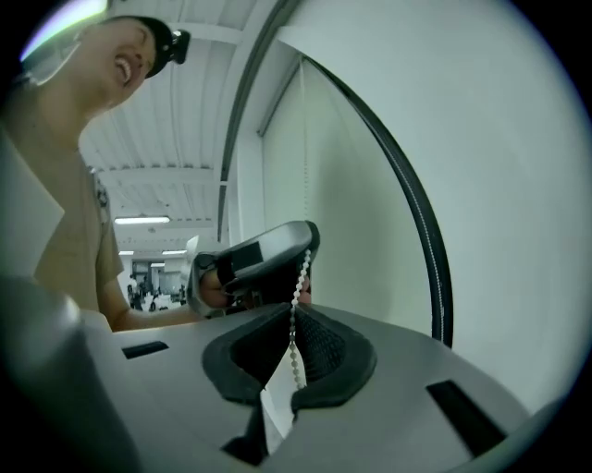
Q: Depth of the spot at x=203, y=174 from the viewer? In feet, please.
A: Roughly 5.6 feet
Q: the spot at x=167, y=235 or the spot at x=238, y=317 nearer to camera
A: The spot at x=238, y=317
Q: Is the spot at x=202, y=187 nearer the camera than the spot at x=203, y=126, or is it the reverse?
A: The spot at x=203, y=126
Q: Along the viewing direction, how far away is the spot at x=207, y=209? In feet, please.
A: Roughly 9.3 feet
